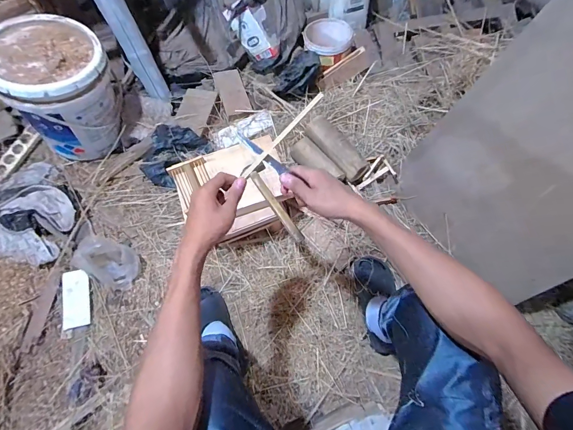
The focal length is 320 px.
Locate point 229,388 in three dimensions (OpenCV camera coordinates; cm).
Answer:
(-7.3, 22.2, 40.6)

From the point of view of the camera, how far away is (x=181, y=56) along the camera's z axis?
121.9 centimetres

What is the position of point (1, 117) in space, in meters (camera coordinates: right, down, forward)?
(-0.975, -0.334, 1.084)

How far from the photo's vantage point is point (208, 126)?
113.0 centimetres

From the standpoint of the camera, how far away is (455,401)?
410 mm

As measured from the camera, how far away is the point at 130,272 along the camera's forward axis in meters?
0.912

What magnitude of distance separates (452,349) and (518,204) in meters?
0.561

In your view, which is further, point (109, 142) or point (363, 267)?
point (109, 142)

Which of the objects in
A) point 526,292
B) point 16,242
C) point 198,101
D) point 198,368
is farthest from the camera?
point 198,101

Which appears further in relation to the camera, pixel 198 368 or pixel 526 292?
pixel 526 292

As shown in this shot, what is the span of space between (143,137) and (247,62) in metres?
0.504

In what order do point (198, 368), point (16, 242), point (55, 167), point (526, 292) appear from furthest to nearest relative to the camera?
1. point (55, 167)
2. point (16, 242)
3. point (526, 292)
4. point (198, 368)

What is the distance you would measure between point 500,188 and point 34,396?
127.6 cm

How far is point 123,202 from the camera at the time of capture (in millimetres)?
1009

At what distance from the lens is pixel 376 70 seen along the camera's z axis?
1.189 metres

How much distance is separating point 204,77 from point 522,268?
3.944 ft

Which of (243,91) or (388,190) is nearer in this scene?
(388,190)

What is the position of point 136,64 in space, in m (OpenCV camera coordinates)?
(-0.503, -0.505, 1.065)

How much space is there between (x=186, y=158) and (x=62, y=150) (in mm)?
389

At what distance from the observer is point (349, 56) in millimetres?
1160

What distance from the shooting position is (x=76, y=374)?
0.805 metres

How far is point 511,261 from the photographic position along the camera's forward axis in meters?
0.815

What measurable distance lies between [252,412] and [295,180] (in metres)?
0.318
